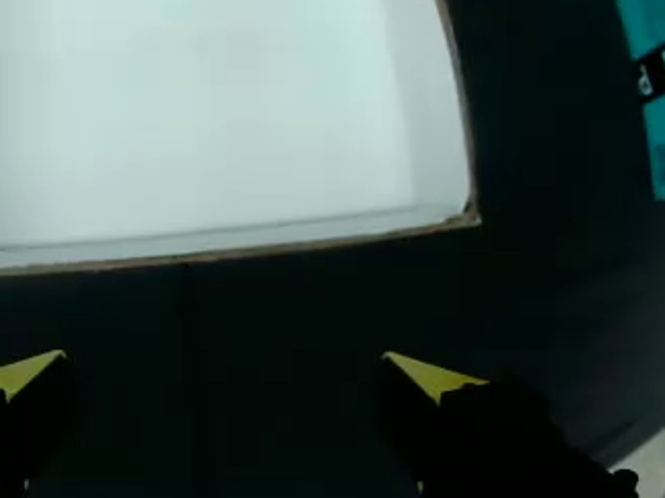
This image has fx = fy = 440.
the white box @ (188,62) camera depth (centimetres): 31.9
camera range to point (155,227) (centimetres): 32.5
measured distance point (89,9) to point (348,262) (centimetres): 31.7
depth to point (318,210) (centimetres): 35.7
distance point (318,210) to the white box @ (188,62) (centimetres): 16.4
